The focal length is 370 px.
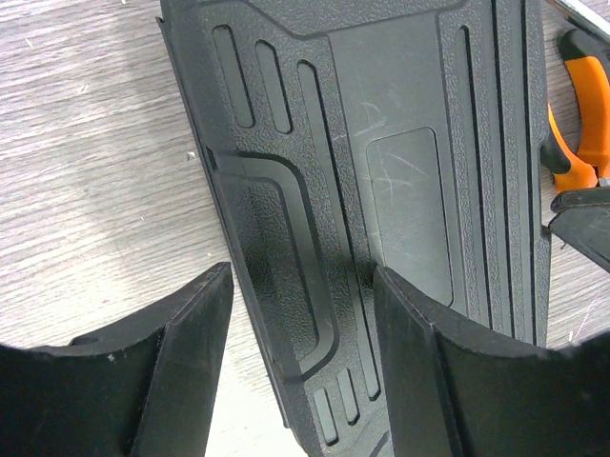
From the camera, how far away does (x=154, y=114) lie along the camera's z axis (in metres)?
0.174

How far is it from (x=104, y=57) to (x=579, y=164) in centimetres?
26.5

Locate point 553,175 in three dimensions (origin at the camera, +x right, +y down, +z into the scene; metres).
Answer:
(0.163, -0.036, 0.243)

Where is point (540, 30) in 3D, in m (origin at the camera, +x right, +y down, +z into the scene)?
(0.090, -0.076, 0.141)

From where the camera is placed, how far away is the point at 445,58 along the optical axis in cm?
13.3

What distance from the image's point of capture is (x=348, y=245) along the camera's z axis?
0.143 meters

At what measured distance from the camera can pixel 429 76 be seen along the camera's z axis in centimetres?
13.3

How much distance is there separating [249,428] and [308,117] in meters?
0.200

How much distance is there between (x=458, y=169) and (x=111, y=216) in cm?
16.0

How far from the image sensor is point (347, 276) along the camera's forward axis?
0.146 m

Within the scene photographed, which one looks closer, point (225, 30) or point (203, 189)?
point (225, 30)

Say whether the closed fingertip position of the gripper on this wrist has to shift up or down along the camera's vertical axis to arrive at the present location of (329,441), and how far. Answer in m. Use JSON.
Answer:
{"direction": "down", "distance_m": 0.079}

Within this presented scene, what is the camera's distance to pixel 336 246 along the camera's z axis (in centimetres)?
14.1

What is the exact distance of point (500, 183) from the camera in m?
0.153

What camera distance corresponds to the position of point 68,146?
168 mm

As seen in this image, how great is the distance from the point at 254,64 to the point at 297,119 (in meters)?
0.022

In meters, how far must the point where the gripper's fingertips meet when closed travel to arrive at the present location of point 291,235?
0.021

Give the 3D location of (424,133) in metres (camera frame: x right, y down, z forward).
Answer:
(0.044, -0.036, 0.139)

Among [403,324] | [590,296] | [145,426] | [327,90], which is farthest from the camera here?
[590,296]

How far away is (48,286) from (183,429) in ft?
0.446

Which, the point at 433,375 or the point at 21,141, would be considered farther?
the point at 21,141

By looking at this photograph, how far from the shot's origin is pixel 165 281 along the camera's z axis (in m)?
0.196

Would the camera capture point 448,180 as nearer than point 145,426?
No

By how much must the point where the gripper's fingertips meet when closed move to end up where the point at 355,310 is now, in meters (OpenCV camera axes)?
(0.022, 0.016, 0.002)

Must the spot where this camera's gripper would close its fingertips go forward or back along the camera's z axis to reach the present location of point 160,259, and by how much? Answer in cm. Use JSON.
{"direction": "forward", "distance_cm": 4.3}

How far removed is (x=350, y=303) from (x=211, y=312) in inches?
2.34

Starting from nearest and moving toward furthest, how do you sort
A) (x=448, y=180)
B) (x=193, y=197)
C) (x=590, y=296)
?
(x=448, y=180)
(x=193, y=197)
(x=590, y=296)
